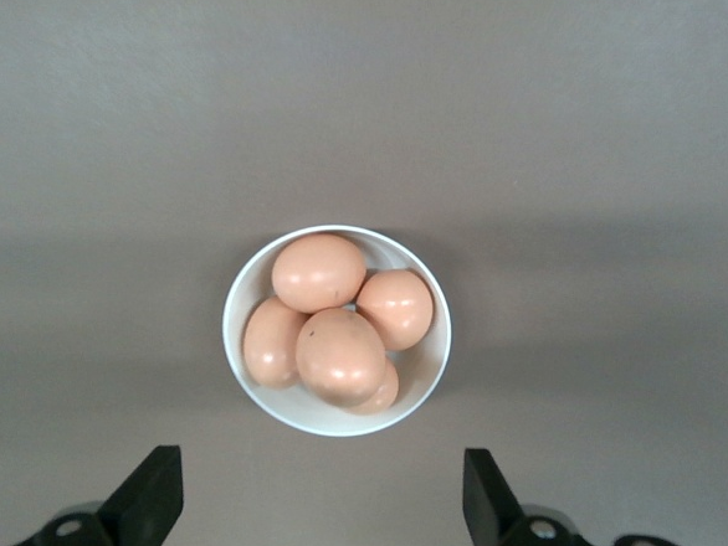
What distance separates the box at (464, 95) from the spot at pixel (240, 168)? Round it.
Not in view.
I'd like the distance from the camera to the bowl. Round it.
About 0.27 meters.
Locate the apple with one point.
No apple visible.
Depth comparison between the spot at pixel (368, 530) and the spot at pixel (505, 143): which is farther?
The spot at pixel (368, 530).
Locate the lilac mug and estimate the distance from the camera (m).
Not in this picture.
